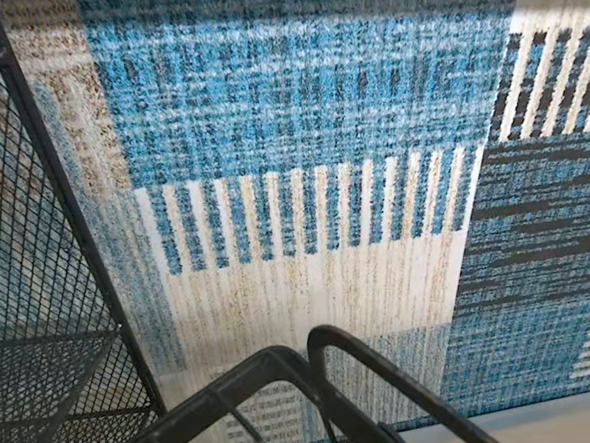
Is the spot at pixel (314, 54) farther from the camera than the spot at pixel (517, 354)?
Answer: Nope
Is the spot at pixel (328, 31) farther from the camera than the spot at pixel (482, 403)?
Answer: Nope
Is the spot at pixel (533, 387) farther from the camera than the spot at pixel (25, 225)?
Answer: Yep
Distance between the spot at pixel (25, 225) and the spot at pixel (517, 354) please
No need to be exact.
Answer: The distance separating the spot at pixel (25, 225) and the spot at pixel (517, 354) is roughly 380 mm.
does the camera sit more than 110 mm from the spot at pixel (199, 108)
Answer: Yep
